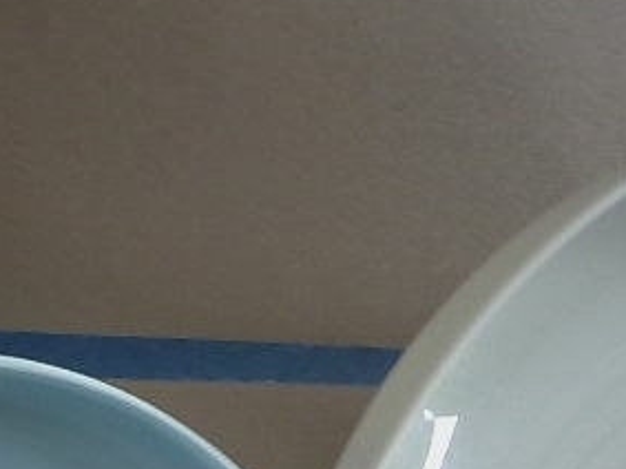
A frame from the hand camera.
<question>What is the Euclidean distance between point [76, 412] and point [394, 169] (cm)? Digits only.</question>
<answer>9.9</answer>
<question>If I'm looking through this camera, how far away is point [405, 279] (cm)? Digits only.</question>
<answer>25.8</answer>
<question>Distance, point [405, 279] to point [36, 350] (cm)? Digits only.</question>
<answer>9.2</answer>
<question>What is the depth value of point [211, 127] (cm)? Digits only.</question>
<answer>23.4</answer>
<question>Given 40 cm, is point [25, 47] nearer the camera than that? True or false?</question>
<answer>true</answer>
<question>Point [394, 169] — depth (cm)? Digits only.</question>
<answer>25.6</answer>
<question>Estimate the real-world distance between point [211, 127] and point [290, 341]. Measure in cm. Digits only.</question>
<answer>5.3</answer>
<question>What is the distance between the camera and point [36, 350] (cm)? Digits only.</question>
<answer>21.6</answer>
